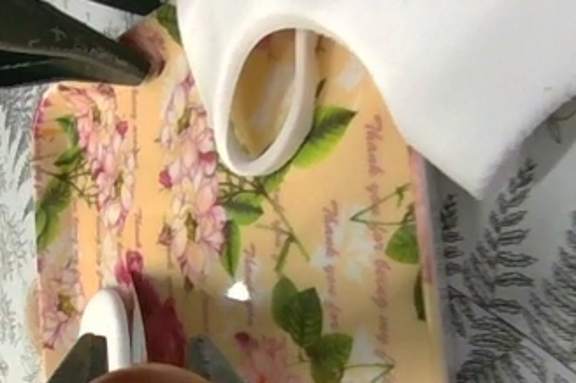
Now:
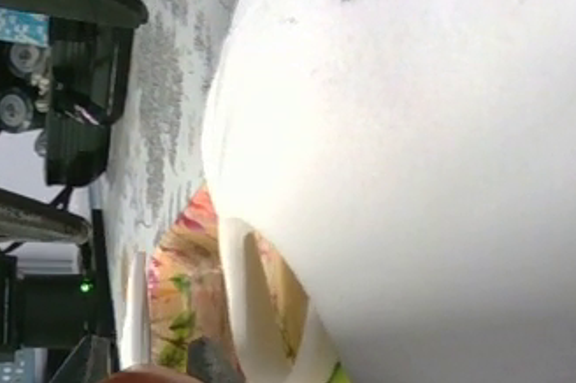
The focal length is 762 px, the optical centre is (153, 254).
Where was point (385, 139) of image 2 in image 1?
out of view
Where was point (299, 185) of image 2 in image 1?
out of view
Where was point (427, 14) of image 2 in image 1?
out of view
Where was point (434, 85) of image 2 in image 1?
out of view
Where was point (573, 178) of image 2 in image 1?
out of view
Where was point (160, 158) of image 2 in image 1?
hidden
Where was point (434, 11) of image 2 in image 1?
out of view
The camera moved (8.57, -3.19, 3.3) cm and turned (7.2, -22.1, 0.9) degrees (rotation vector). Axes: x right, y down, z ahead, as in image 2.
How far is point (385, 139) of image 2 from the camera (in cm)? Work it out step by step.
Match in image 1: out of view, so can't triangulate
Depth ≈ 9.9 cm
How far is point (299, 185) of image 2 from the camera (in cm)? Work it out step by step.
Match in image 1: out of view, so can't triangulate
Depth ≈ 11.6 cm
